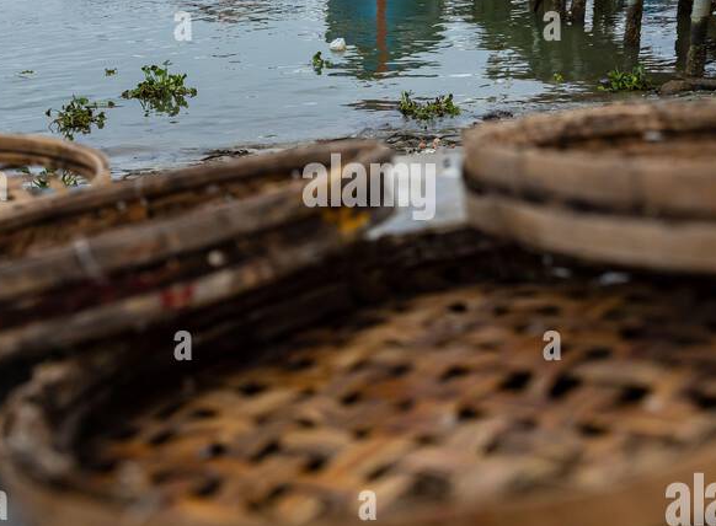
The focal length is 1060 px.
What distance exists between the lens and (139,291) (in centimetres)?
238

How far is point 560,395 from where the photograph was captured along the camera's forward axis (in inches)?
85.7

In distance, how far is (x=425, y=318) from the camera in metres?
2.67

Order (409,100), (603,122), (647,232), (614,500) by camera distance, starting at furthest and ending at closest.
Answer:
(409,100), (603,122), (647,232), (614,500)

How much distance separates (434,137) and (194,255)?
915 cm

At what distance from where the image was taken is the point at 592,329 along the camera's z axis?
7.99ft

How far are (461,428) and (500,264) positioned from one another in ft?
3.57

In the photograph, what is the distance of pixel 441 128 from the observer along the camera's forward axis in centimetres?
1231

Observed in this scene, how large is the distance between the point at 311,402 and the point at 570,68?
51.3ft

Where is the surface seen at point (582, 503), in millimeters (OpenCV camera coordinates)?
(313, 335, 1477)

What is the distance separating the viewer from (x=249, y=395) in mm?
2430

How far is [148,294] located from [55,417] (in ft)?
1.10

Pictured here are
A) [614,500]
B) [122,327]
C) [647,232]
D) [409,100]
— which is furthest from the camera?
[409,100]

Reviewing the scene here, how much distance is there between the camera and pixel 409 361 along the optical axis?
242 centimetres

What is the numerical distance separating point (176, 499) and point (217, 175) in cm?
168

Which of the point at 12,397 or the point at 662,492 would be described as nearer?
the point at 662,492

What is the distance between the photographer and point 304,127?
13.2 m

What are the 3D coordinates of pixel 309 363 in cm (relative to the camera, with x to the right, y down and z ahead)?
(-12, 24, 253)

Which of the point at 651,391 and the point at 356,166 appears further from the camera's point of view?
the point at 356,166

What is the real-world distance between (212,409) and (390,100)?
1244 cm

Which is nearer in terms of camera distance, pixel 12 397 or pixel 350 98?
pixel 12 397

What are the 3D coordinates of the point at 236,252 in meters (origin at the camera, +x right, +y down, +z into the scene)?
(-0.29, -0.03, 2.50)

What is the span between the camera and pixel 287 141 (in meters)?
12.2
